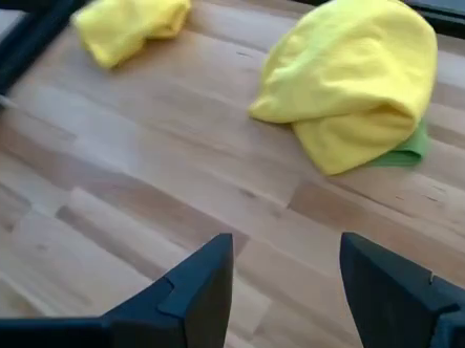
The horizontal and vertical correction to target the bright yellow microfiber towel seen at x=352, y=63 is 7.6 cm right and 5.5 cm up.
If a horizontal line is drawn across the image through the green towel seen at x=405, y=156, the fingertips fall below it.
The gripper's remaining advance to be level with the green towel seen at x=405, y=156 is 24.5 cm.
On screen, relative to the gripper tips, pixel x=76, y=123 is higher.
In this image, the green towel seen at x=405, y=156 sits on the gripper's right.
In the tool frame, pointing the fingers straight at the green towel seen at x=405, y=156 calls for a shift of 13.9 cm right and 3.6 cm down.
